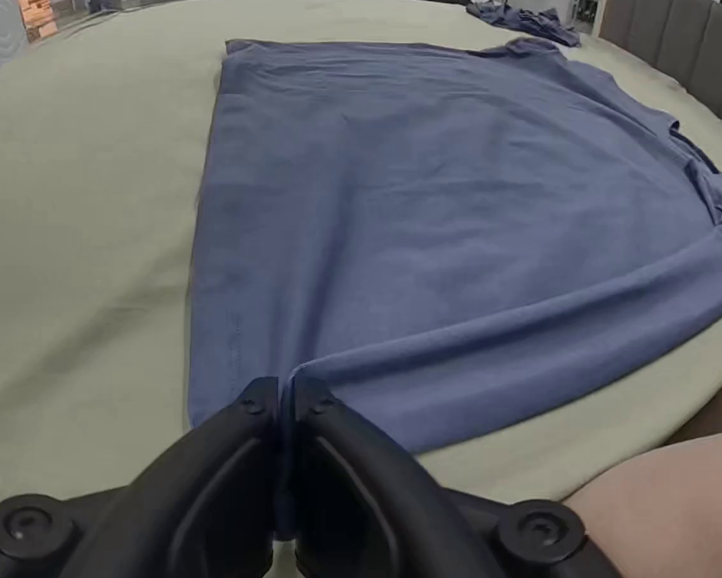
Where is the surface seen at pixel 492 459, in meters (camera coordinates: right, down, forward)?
(0.052, 0.066, 0.127)

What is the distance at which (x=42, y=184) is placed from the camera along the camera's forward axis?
178 mm

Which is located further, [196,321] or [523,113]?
[523,113]

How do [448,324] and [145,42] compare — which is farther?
[145,42]

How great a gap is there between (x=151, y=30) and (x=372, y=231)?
653 millimetres

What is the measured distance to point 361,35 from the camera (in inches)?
18.09

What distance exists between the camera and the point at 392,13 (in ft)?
2.06

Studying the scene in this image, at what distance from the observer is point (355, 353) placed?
0.439ft

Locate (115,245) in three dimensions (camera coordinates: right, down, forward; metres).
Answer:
(-0.127, -0.019, 0.158)

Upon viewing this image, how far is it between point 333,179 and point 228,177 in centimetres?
6.3

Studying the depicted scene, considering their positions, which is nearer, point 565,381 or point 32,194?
point 565,381

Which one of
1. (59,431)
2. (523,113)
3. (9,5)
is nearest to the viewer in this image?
(59,431)

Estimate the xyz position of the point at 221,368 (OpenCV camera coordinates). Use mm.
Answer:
(-50, 31, 125)

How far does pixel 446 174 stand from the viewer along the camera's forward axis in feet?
0.72

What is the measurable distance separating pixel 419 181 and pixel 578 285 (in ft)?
0.36

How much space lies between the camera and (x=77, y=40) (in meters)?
0.46

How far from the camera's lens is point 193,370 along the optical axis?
12.6cm

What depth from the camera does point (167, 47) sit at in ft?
1.27

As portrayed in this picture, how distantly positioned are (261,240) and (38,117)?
0.33 m

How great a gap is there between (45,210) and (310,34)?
45.8 cm

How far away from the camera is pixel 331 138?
0.23m

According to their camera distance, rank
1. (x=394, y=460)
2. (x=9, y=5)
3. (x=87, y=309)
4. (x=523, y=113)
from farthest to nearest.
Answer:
1. (x=9, y=5)
2. (x=523, y=113)
3. (x=87, y=309)
4. (x=394, y=460)

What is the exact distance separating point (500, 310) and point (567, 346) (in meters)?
0.04
